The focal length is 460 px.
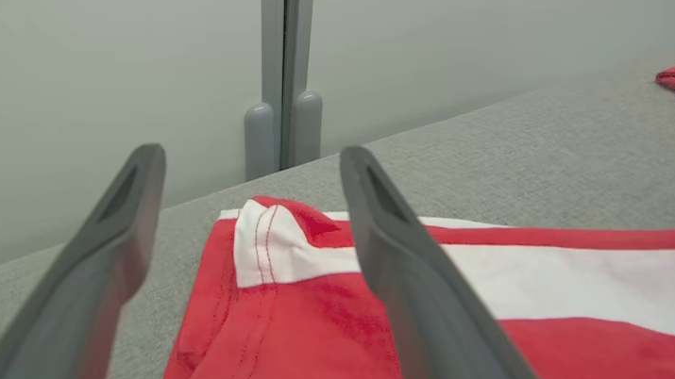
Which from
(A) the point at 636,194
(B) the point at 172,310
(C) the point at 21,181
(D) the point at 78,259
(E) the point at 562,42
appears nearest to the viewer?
(D) the point at 78,259

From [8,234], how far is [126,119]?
0.664ft

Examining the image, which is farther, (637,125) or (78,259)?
(637,125)

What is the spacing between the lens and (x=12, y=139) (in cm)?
44.0

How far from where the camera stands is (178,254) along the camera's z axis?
248mm

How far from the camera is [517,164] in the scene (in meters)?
0.318

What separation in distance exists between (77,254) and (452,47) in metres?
0.687

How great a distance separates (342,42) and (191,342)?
0.466 meters

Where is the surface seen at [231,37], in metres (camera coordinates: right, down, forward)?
(-0.118, -0.171, 0.497)

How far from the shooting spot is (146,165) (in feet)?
0.311

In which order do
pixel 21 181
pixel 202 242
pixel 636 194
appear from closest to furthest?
pixel 202 242
pixel 636 194
pixel 21 181

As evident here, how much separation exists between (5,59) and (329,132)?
0.422 m

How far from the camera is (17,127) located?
1.427 ft

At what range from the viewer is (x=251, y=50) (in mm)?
522

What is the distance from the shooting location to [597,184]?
30.4cm

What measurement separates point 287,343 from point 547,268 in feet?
0.403

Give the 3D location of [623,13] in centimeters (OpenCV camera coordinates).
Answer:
(50.3, -31.2, 85.6)

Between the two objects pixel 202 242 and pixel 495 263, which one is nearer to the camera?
pixel 495 263

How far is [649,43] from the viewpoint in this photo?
0.965 m

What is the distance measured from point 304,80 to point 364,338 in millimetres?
447

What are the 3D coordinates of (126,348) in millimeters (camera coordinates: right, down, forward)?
(-92, 70, 201)

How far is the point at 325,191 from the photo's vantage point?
0.979ft

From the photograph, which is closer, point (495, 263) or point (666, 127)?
point (495, 263)
